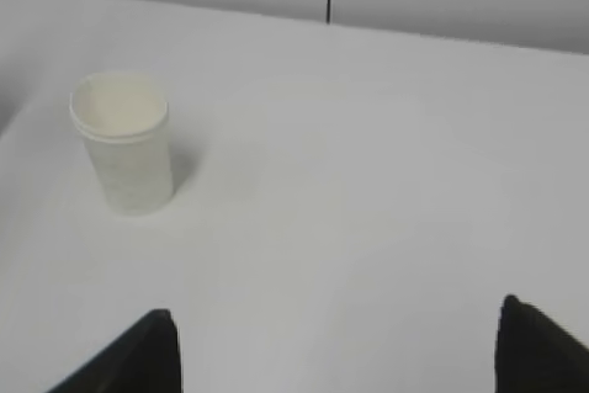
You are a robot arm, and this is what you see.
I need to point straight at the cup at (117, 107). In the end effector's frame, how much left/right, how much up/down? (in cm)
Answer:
left by 16.4, down by 4.4
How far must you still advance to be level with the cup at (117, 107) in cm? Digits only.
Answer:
36.8
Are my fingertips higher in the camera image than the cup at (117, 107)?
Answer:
no
